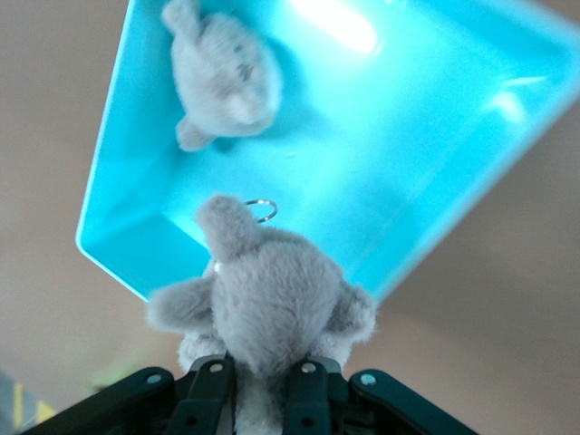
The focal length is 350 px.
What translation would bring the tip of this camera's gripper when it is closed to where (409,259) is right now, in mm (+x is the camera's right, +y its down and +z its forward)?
(85, -38, 61)

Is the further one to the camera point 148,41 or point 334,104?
point 334,104

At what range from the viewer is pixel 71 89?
15.41 inches

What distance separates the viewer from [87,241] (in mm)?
333

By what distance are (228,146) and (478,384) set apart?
350 millimetres

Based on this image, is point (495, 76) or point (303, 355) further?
point (495, 76)

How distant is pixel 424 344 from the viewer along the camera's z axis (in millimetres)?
359

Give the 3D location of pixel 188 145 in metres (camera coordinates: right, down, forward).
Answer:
(-0.092, -0.066, 0.307)

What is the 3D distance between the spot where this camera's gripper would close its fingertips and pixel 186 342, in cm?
4.2

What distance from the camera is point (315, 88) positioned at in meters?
0.30

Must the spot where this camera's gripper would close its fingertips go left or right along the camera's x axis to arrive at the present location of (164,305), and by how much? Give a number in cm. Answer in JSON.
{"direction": "left", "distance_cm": 4.5}

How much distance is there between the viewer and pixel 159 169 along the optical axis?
0.36m

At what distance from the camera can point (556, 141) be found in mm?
256

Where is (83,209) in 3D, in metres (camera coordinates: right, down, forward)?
(-0.186, -0.010, 0.310)

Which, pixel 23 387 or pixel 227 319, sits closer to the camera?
pixel 227 319

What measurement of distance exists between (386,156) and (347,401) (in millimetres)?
232

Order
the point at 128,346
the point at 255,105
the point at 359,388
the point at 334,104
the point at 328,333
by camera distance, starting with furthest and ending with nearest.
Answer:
the point at 128,346 → the point at 334,104 → the point at 255,105 → the point at 328,333 → the point at 359,388

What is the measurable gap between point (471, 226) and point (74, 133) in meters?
0.44

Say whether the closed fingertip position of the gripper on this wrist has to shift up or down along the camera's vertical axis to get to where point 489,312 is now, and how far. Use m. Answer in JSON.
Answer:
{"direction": "down", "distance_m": 0.022}

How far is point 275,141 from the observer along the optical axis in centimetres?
33.1

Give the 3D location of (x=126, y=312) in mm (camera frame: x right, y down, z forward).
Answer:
(-242, 132, 507)

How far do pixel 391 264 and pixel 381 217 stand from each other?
0.08m

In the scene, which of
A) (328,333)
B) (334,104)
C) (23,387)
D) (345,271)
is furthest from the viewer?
(23,387)

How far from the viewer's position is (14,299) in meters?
0.60

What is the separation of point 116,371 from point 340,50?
1.921 feet

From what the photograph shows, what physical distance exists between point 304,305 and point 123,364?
1.750 ft

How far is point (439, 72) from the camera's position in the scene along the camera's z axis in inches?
10.44
